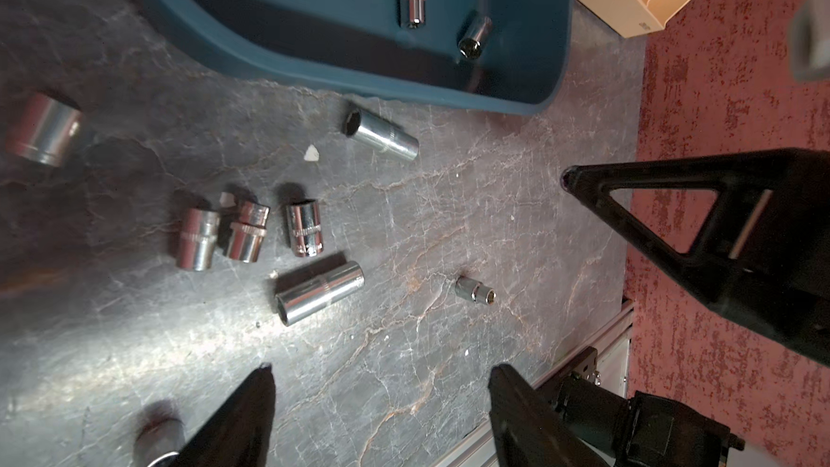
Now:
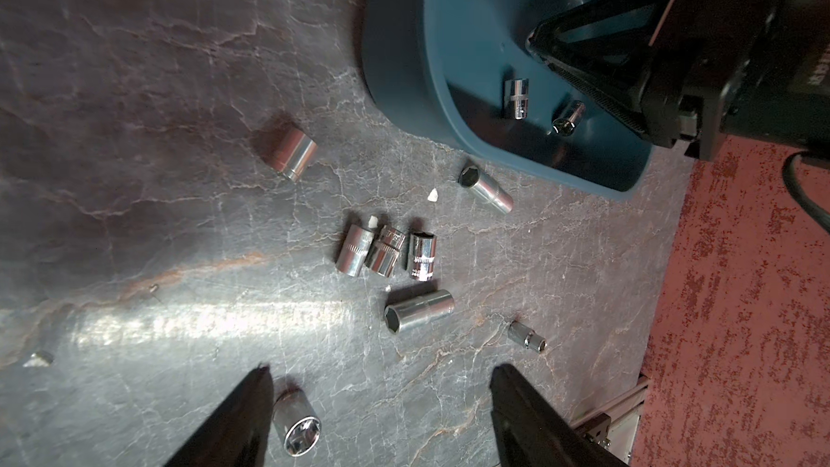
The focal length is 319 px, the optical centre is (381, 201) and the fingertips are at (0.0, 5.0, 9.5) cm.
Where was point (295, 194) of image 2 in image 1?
[84, 183]
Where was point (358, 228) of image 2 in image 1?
[197, 210]
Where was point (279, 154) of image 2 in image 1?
[17, 133]
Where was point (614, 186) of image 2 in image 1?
[532, 100]
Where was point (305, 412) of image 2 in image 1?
[166, 449]
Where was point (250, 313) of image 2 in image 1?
[55, 346]
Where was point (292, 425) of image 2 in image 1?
out of view
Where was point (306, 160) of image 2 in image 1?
[75, 136]
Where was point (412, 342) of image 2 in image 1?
[327, 328]
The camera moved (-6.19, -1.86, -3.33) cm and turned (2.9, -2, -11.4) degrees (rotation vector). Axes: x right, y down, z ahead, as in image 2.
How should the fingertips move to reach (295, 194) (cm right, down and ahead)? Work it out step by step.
Match in image 1: (84, 183)
Lens distortion: small
With the camera's turn undone = (84, 183) rotated by (-2.9, 2, 11.4) degrees = (113, 144)
Shift in x = 113 - 295 = -182 px
Pixels from centre = 113 - 381 = -268 px
Depth = (focal length * move right - pixels from centre * move ahead) / shift = (319 * (-6.19) - (-268) * (-3.33)) / (-182) = (-1974.61 - 892.44) / (-182) = -2867.05 / (-182) = 15.8 cm
Right of the camera = (x - centre x) * depth / focal length = (295 - 381) * 15.8 / 319 = -4.3 cm
Down from the camera = (y - centre y) * depth / focal length = (194 - 201) * 15.8 / 319 = -0.3 cm
From the fingertips = (right, down, depth) - fingertips = (-4.3, -0.3, 15.8) - (0.0, 5.0, 9.5) = (-4.3, -5.3, 6.3) cm
Between the fingers? no
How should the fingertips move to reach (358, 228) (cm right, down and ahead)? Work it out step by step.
Match in image 1: (197, 210)
Lens distortion: small
With the camera's turn undone = (197, 210) rotated by (-2.9, 2, 11.4) degrees = (212, 191)
Shift in x = 212 - 358 = -146 px
Pixels from centre = 212 - 381 = -169 px
Depth = (focal length * move right - pixels from centre * move ahead) / shift = (319 * (-6.19) - (-169) * (-3.33)) / (-146) = (-1974.61 - 562.77) / (-146) = -2537.38 / (-146) = 17.4 cm
Right of the camera = (x - centre x) * depth / focal length = (358 - 381) * 17.4 / 319 = -1.3 cm
Down from the camera = (y - centre y) * depth / focal length = (228 - 201) * 17.4 / 319 = 1.5 cm
From the fingertips = (right, down, depth) - fingertips = (-1.3, 1.5, 17.4) - (0.0, 5.0, 9.5) = (-1.3, -3.5, 7.9) cm
Between the fingers? no
